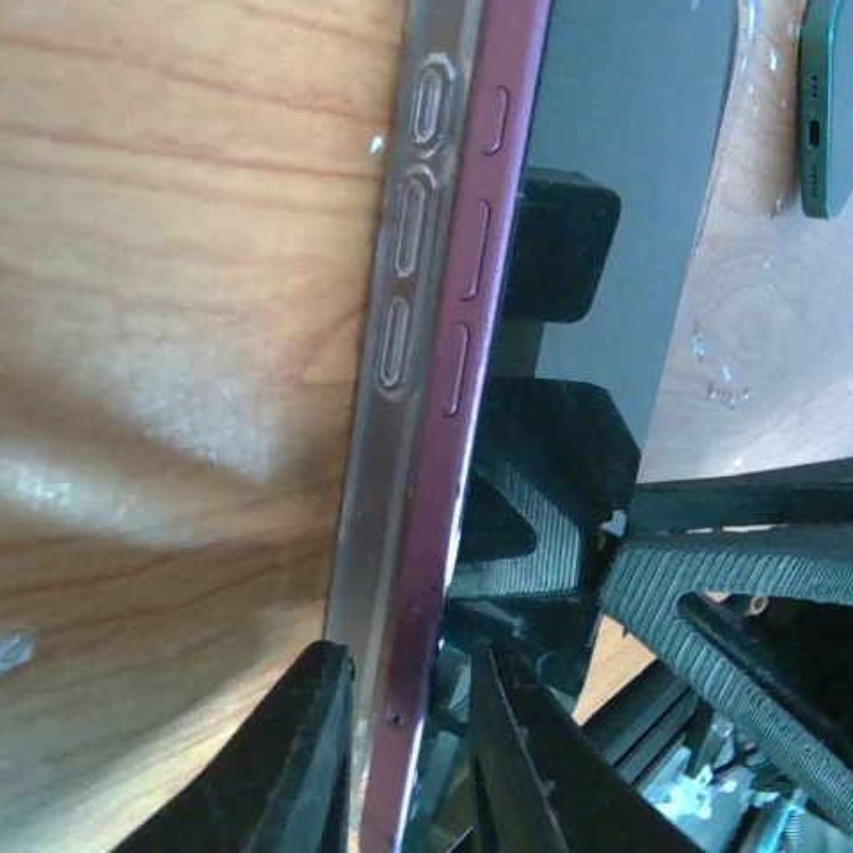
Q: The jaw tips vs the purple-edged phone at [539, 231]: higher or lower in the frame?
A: Lower
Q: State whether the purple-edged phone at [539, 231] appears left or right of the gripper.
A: Right
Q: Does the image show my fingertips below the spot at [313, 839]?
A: No
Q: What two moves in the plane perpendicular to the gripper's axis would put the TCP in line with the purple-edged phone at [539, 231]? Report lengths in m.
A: 0.016 m to the right, 0.057 m up
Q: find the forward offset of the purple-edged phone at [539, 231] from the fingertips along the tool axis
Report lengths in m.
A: 0.020 m
